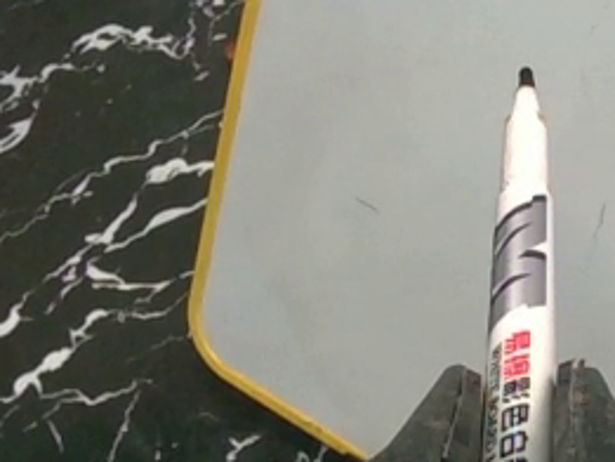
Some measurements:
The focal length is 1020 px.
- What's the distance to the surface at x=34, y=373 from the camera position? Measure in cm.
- 51.0 cm
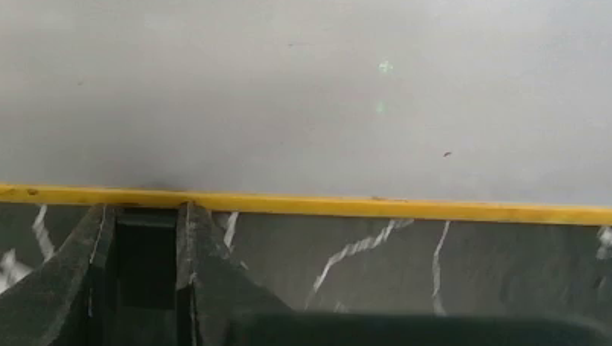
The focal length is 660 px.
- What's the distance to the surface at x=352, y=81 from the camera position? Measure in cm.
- 11.6 cm
